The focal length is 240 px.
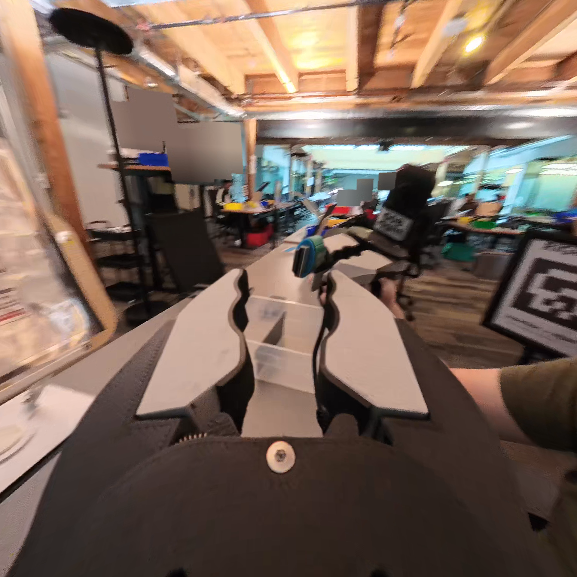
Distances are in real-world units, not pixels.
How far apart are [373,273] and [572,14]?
5073 millimetres

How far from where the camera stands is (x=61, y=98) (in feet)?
12.335

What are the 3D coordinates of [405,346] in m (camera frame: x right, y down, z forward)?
(0.039, 0.019, 0.080)

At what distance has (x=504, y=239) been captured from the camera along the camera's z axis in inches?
163.48

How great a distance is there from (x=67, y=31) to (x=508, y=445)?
3.216 metres

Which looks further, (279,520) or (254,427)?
(254,427)

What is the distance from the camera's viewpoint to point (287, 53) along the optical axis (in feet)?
13.793

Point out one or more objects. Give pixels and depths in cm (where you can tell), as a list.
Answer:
- clear box (281,355)
- gray table (274,281): 119.4 cm

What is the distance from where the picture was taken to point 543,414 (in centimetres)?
31.9

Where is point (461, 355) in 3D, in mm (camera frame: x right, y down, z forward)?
(1338, 519, 1870)

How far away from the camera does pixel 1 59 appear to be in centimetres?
297.3

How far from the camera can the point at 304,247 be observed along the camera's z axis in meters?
0.171

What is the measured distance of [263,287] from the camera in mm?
1105

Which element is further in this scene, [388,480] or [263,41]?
[263,41]

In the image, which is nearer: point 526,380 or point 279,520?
point 279,520

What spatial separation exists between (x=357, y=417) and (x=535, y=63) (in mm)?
7036

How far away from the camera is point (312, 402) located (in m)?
0.479

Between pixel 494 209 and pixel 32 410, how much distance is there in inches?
221.82
